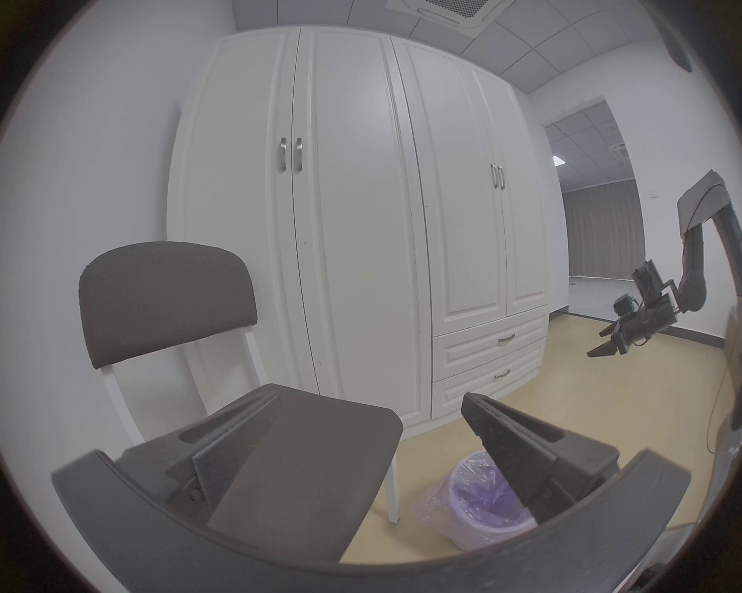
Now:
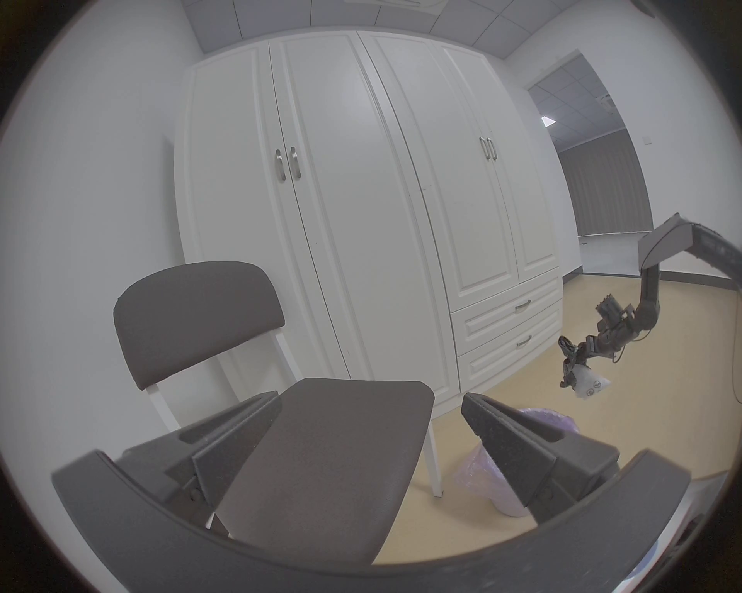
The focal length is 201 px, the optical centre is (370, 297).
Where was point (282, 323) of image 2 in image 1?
[254, 321]
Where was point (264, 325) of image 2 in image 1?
[238, 320]
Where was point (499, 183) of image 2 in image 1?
[502, 214]
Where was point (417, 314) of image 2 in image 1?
[399, 333]
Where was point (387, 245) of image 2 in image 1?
[378, 257]
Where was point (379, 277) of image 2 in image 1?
[365, 289]
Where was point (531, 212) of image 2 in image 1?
[529, 247]
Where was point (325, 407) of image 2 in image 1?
[285, 422]
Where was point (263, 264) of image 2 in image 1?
[245, 256]
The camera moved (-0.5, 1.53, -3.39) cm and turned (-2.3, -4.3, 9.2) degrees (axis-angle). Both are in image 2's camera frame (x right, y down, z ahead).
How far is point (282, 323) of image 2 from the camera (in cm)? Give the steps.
Same point in image 1: (254, 321)
Lens distortion: too large to triangulate
Depth by eye ~ 52.0 cm
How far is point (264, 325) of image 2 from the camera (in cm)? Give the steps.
Same point in image 1: (238, 320)
Lens distortion: too large to triangulate
Depth by eye ~ 46.1 cm
